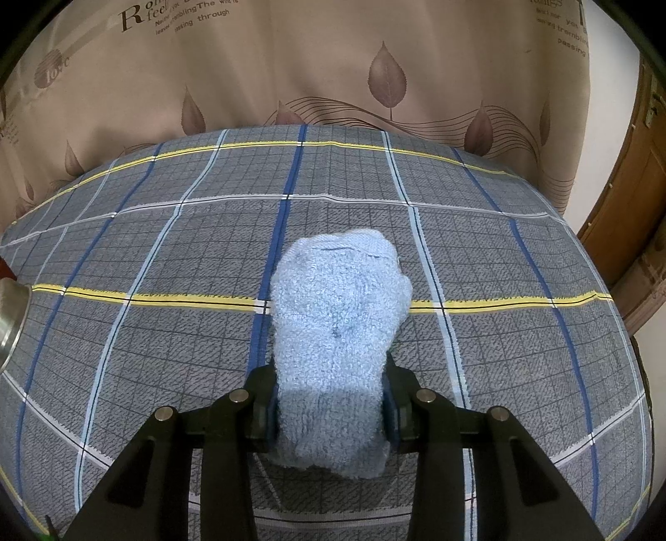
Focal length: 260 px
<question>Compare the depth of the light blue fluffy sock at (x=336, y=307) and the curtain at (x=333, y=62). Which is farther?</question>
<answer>Probably the curtain.</answer>
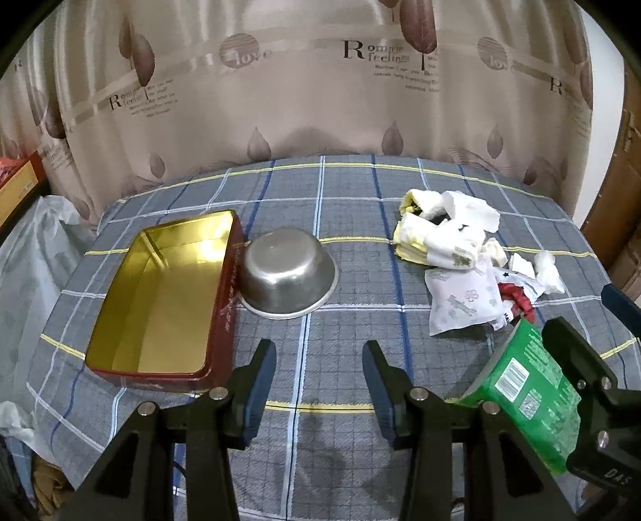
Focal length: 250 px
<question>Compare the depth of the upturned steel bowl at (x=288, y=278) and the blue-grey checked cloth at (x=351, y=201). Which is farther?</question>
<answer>Probably the blue-grey checked cloth.</answer>
